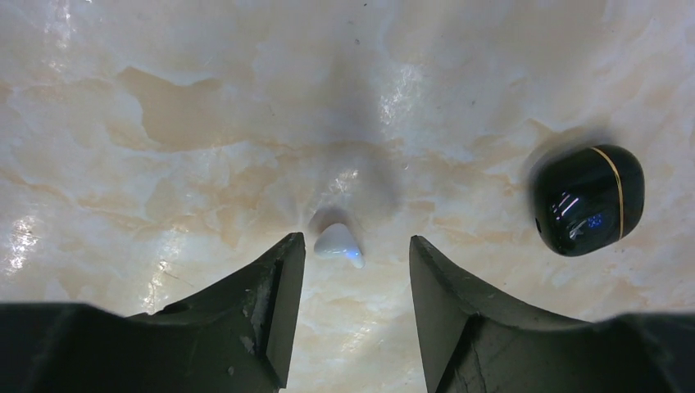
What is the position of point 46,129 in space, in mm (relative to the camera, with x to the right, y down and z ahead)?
(-105, -23, 119)

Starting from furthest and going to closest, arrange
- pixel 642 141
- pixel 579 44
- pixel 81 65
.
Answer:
pixel 642 141 > pixel 579 44 > pixel 81 65

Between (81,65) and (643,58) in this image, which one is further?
(643,58)

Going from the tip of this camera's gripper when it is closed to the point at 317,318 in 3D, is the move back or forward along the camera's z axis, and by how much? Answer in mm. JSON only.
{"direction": "forward", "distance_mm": 47}

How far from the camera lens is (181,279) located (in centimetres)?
16.5

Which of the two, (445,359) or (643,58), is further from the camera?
(643,58)

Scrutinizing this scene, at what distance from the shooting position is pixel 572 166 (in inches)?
5.80

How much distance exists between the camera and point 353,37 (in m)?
0.118

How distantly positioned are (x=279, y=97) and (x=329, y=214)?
0.055 metres

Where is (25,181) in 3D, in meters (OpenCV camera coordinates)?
(-0.120, -0.006, 0.128)

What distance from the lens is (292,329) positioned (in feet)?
0.401

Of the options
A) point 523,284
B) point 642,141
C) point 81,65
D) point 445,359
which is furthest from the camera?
point 523,284

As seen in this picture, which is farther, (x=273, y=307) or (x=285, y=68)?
(x=285, y=68)

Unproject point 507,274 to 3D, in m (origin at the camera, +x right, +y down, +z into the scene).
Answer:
(0.087, 0.044, 0.199)

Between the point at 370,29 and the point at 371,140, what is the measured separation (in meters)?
0.041

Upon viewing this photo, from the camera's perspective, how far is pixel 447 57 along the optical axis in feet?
0.414

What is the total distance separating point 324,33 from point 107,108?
0.078m

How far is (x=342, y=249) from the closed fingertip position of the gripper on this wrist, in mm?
13

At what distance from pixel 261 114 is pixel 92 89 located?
0.177 feet

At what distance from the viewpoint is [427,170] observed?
152 millimetres

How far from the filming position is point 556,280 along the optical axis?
8.26 inches

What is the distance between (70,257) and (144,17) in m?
0.108

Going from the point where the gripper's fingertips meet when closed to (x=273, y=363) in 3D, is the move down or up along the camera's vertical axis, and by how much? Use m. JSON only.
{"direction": "down", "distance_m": 0.024}

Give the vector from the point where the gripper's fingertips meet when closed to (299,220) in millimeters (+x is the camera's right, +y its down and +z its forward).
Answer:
(-24, -9, 7)

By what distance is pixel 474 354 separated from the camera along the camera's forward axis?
64mm

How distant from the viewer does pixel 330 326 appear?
0.663 ft

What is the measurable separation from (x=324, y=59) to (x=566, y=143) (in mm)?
112
